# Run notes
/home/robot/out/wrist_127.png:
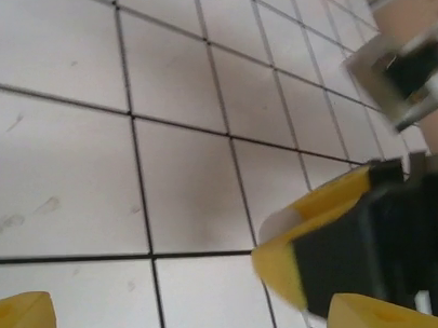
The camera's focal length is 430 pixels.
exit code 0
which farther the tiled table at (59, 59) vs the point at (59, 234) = tiled table at (59, 59)
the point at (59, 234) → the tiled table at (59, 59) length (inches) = 5
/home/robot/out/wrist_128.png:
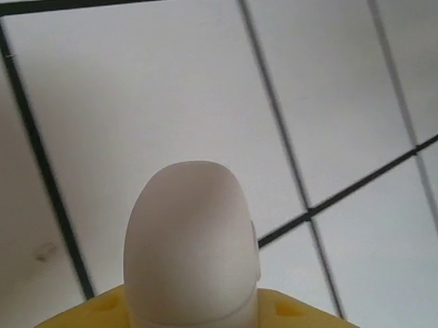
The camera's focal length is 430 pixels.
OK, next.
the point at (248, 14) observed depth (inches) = 7
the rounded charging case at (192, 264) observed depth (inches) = 2
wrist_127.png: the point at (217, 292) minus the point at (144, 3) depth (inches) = -3
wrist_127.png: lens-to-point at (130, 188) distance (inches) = 11
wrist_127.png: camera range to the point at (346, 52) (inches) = 26
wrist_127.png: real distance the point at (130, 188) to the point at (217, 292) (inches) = 4
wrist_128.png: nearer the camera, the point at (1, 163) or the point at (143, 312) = point at (143, 312)
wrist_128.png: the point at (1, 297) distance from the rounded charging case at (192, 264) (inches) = 3
